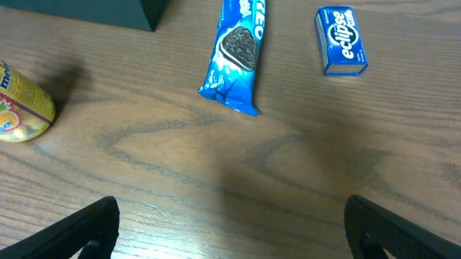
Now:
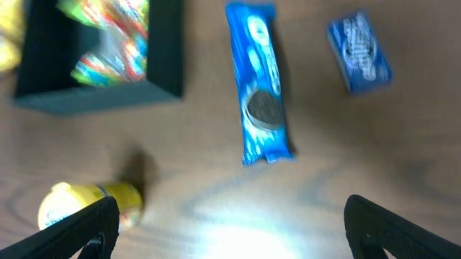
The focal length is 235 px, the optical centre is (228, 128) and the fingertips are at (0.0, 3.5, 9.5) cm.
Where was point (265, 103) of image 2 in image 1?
[243, 38]
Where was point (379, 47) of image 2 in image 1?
[360, 39]
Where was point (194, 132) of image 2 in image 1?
[153, 64]
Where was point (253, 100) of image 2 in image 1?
[231, 33]
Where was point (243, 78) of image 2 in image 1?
[227, 19]
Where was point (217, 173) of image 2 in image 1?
[161, 110]
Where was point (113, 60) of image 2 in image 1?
out of view
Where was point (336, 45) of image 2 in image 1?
[323, 22]
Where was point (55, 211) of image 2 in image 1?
out of view
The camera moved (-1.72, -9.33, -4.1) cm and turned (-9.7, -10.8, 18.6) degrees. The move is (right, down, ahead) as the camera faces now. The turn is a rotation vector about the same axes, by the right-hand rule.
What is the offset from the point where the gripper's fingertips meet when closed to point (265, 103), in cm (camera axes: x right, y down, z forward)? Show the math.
Same point in image 1: (243, 38)
Lens distortion: small
With the camera's turn undone = (243, 38) rotated by (9.7, 10.8, -18.6) degrees = (251, -21)
Shift in y = -21 − 103 = -124 px
Pixels from centre = -21 − 128 = -149 px
Depth = (focal length × move down − pixels from centre × move ahead) ÷ shift = (235 × (-9.33) − (-149) × (-4.1)) ÷ (-124) = (-2192.55 − 610.9) ÷ (-124) = -2803.45 ÷ (-124) = 22.6 cm
Right of the camera = (x − centre x) × depth ÷ focal length = (265 − 228) × 22.6 ÷ 235 = 3.6 cm
Down from the camera = (y − centre y) × depth ÷ focal length = (103 − 128) × 22.6 ÷ 235 = -2.4 cm
Offset = (right, down, depth) − fingertips = (3.6, -2.4, 22.6) − (0.0, 3.5, 9.5) = (3.6, -5.9, 13.1) cm
Between the fingers? no
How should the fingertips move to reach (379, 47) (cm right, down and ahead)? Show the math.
Same point in image 1: (360, 39)
Lens distortion: small
With the camera's turn undone = (360, 39) rotated by (9.7, 10.8, -18.6) degrees = (391, -83)
Shift in y = -83 − 47 = -130 px
Pixels from centre = -83 − 128 = -211 px
Depth = (focal length × move down − pixels from centre × move ahead) ÷ shift = (235 × (-9.33) − (-211) × (-4.1)) ÷ (-130) = (-2192.55 − 865.1) ÷ (-130) = -3057.65 ÷ (-130) = 23.5 cm
Right of the camera ≈ 15.3 cm
Down from the camera ≈ -8.2 cm
Offset = (right, down, depth) − fingertips = (15.3, -8.2, 23.5) − (0.0, 3.5, 9.5) = (15.3, -11.7, 14.0) cm
Between the fingers? no
